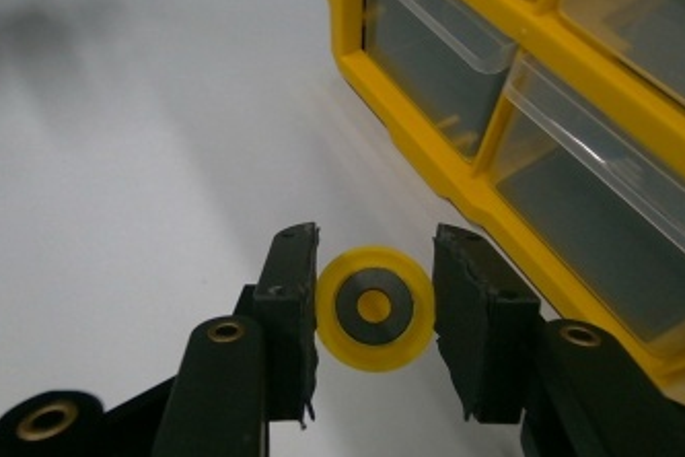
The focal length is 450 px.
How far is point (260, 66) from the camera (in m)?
0.329
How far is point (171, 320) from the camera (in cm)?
23.2
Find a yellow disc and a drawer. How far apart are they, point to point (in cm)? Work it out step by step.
Yellow disc: at (389, 355), depth ≈ 8.4 cm
Drawer: at (669, 260), depth ≈ 16.3 cm
Offset across the image ≈ 11.4 cm
Depth offset = 16.3 - 8.4 = 7.9 cm
Straight-line distance = √(offset across the image² + depth offset²) = √(11.4² + 7.9²) = 13.9 cm
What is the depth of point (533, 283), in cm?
22.5
